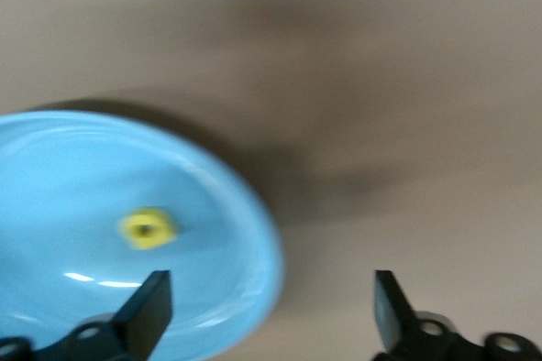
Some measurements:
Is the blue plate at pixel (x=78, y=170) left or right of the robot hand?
left
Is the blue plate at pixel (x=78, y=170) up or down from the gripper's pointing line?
up
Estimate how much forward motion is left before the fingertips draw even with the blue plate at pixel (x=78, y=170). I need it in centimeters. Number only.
4
